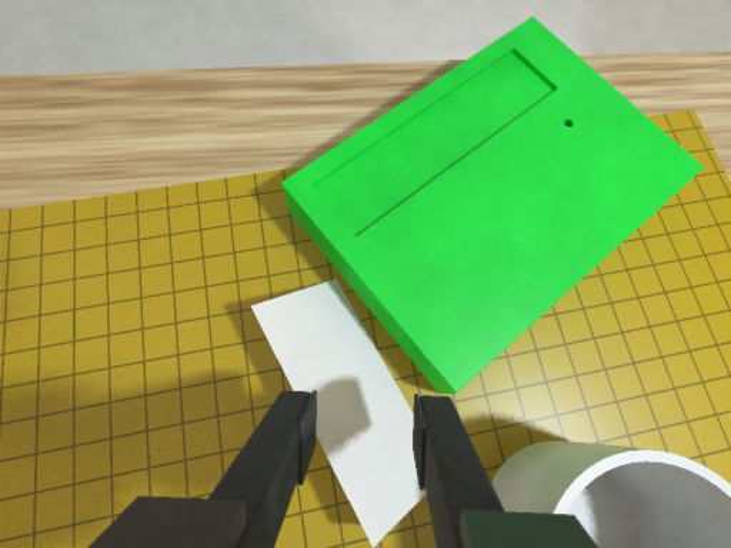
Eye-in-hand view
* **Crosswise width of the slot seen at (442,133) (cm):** 4.1 cm
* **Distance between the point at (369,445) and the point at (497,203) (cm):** 15.2 cm
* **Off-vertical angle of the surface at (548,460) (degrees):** 3°
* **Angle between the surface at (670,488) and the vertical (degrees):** 3°
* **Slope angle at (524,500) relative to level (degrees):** 87°
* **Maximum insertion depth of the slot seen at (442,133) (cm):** 0.4 cm
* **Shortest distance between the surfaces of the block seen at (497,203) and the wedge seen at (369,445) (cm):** 0.4 cm
